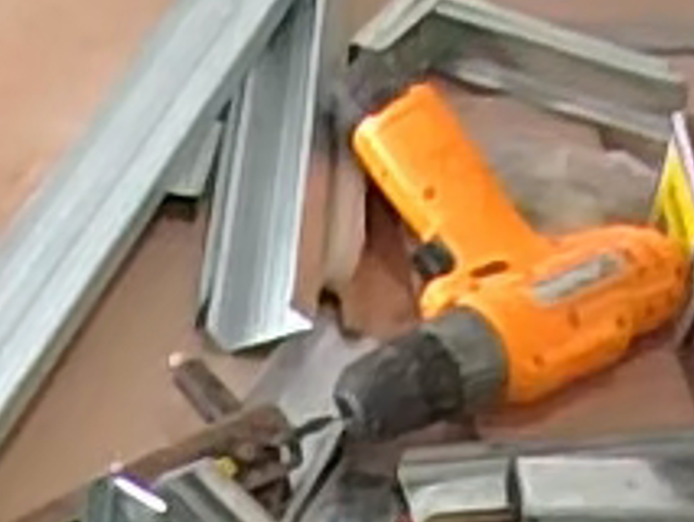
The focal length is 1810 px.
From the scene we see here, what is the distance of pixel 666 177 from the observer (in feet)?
3.045

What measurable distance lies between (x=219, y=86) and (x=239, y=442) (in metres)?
0.239

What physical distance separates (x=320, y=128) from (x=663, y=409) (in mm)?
221

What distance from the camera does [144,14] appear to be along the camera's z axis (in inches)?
39.35

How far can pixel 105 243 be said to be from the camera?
860 mm

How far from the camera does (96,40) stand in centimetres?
98.4

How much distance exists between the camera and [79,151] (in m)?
0.911

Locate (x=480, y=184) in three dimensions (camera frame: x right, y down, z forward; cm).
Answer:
(6.4, -3.7, 88.7)

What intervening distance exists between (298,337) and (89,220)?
0.115 m

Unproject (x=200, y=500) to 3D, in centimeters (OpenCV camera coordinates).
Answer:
(-5.7, 9.4, 70.3)

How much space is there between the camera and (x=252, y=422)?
791mm

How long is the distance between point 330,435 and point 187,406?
0.066 m

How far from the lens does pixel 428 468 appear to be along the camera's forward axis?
83.1 cm

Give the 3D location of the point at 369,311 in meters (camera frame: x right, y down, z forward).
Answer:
(0.011, 0.025, 0.895)

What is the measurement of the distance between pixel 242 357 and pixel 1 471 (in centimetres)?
14.1

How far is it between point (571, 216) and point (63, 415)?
284 mm

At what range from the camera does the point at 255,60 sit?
99.2 cm

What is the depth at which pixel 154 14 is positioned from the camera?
3.267 feet
